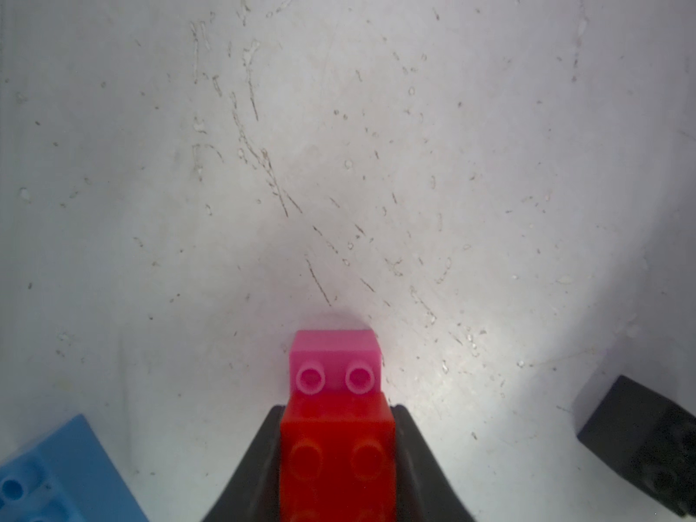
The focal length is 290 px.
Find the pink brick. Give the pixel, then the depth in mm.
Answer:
(334,358), 97 mm

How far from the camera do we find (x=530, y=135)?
0.114 m

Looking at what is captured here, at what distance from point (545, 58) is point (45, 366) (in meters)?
0.226

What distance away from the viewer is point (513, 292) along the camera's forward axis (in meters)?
0.120

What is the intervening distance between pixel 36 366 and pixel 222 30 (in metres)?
0.144

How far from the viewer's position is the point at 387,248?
0.116 m

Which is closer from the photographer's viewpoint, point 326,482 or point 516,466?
point 326,482

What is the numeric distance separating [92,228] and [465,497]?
18.5cm

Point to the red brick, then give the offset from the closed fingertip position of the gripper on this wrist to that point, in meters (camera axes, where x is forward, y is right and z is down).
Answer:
(336, 456), offset (-0.019, -0.001, -0.002)

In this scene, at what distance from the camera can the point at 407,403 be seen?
123 mm

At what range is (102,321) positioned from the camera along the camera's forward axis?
115 millimetres

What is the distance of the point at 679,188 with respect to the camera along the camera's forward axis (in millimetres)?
118

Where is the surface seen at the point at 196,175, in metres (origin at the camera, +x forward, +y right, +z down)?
(0.111, -0.058, -0.031)

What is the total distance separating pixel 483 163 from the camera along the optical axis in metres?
0.114

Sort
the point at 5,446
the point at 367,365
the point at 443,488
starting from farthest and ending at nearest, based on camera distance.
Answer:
the point at 5,446 > the point at 367,365 > the point at 443,488

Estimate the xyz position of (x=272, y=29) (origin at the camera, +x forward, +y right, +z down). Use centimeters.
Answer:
(10.6, -2.8, -8.0)

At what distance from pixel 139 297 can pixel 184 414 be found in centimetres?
4.8

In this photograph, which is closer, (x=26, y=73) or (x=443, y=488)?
(x=443, y=488)

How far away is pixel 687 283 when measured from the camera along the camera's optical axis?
12.2 centimetres

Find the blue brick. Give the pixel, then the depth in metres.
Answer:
[51, 474], 0.100 metres
